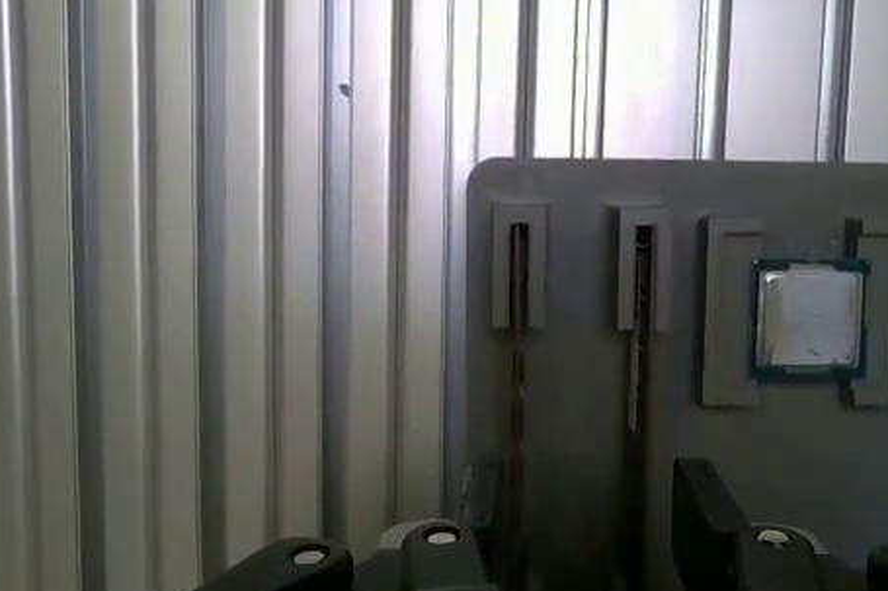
<question>Ignore everything else; how wide is the square silver processor chip at column 808, row 324?
A. 3.2 centimeters
B. 1.6 centimeters</question>
<answer>A</answer>
<question>Along the viewing direction, how far away is the square silver processor chip at column 808, row 324?
A. 104.6 centimeters
B. 49.4 centimeters
C. 23.3 centimeters</question>
<answer>C</answer>
<question>If I drew a straight line from the square silver processor chip at column 808, row 324 to the grey parts tray at column 586, row 250, how long would it be?
A. 13.9 centimeters
B. 7.1 centimeters</question>
<answer>B</answer>
